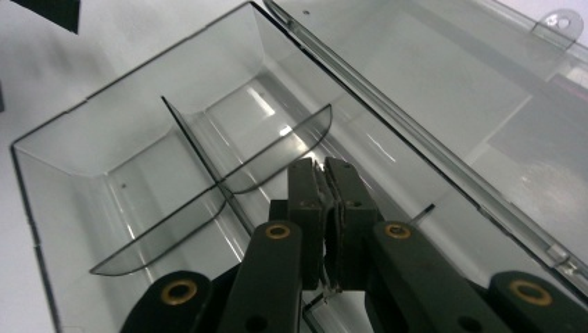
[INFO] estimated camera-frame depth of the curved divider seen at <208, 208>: 0.139 meters
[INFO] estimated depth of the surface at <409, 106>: 0.155 meters
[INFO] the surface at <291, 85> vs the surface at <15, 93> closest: The surface at <291, 85>
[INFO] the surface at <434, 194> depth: 0.133 meters
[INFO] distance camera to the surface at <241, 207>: 0.143 meters
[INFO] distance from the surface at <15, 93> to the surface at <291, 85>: 0.191 meters
